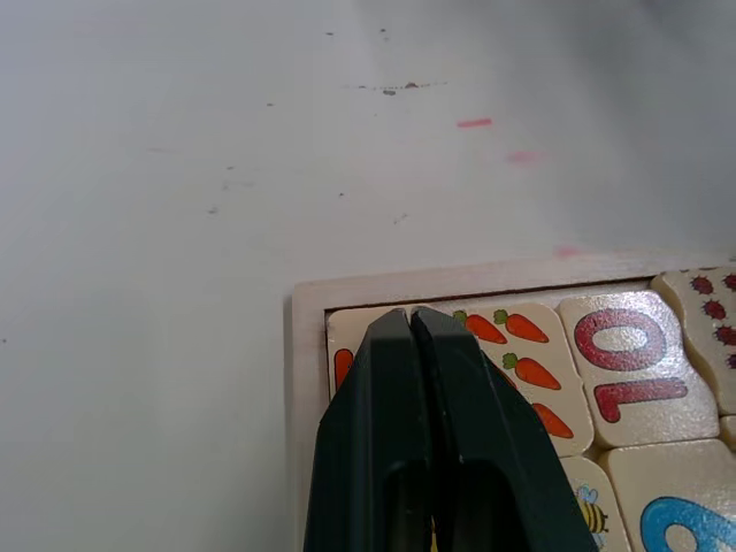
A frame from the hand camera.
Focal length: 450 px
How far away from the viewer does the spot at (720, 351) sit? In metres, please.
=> Close to 0.11 m.
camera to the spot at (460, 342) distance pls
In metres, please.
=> 0.08 m, roughly.
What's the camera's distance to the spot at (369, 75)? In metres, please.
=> It's roughly 0.16 m from the lens.
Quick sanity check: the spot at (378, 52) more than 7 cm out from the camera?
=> yes
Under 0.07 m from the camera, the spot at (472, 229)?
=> no
